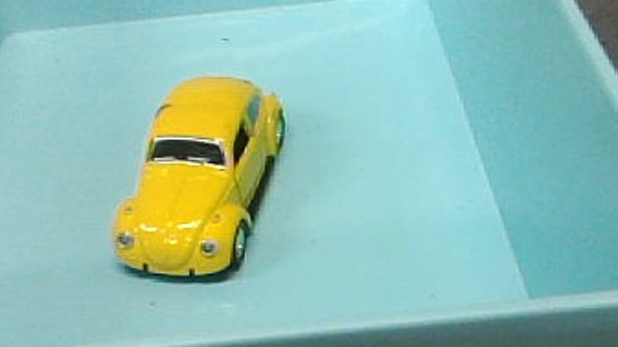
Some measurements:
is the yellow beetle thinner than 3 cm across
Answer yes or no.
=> No.
